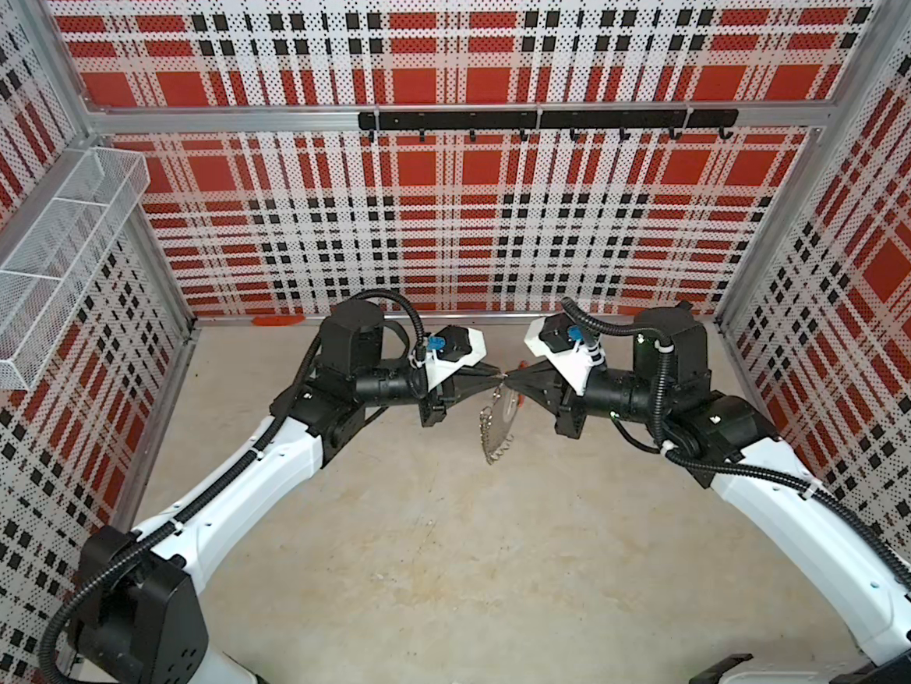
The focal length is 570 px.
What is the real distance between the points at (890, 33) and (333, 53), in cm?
80.4
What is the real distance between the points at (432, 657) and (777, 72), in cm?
102.4
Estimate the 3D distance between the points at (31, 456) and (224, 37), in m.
0.67
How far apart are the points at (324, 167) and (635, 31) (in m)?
0.54
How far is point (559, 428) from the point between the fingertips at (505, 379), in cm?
9.4
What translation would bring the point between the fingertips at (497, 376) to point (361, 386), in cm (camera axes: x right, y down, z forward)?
-16.1, 1.1, -6.8
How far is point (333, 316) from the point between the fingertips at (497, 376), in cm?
22.6
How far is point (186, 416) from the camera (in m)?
1.10
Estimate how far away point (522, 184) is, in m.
1.06
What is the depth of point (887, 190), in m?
0.84
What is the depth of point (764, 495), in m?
0.49
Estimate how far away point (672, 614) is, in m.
0.85
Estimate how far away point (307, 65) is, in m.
0.88
